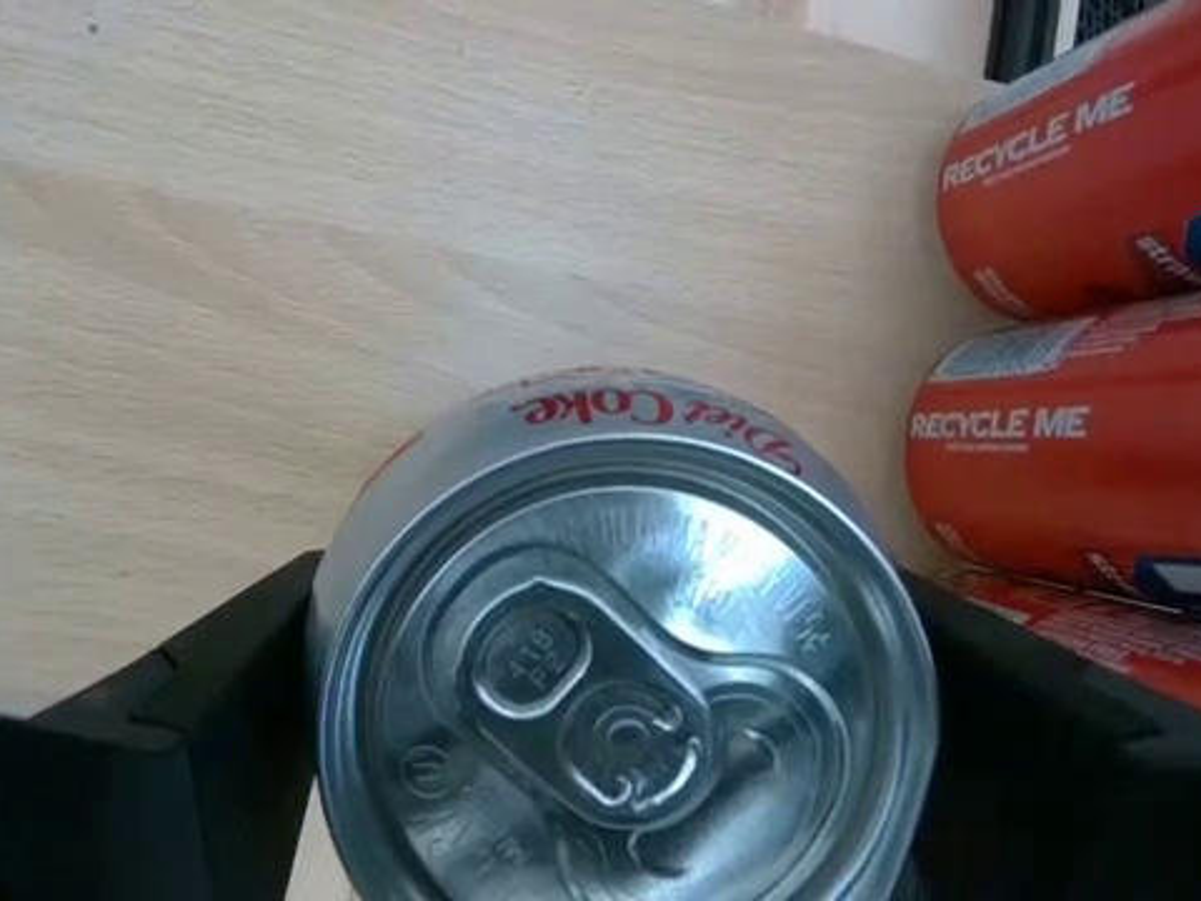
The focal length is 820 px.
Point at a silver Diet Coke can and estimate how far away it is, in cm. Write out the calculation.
Location: (619, 677)
Edge pixels: (309, 634), (924, 634)
Span in the image = 924 - 309 = 615 px
True span ≈ 6.1 cm
Distance from the camera = focal length * true span / span in the image = 820 * 6.1 / 615 = 8.1 cm
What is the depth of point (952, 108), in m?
0.220
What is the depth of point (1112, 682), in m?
0.068
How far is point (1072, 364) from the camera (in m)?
0.170
